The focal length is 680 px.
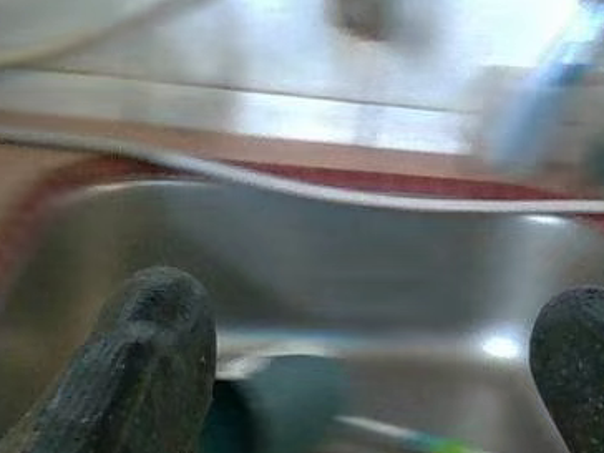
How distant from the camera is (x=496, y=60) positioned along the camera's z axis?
565 millimetres

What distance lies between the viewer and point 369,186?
0.51 m

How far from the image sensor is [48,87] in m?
0.54

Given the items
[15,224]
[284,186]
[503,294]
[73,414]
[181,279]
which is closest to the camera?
[73,414]

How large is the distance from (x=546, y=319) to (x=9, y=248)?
0.32 meters

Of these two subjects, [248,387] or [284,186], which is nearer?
[248,387]

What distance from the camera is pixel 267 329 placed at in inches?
21.17

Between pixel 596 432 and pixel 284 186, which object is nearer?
pixel 596 432

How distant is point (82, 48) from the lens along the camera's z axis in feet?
1.75

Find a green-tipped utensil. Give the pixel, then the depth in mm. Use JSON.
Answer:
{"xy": [417, 445], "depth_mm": 471}

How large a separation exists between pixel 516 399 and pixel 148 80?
0.40 metres

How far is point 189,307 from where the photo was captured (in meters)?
0.10

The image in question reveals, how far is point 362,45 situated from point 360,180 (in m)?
0.12

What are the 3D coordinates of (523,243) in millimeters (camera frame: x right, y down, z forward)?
(176, 14, 520)

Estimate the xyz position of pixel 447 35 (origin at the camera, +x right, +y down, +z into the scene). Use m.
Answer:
(0.120, -0.157, 0.553)

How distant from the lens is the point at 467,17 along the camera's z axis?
21.56 inches

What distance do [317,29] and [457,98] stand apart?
135mm

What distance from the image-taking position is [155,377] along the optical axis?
7.3 cm
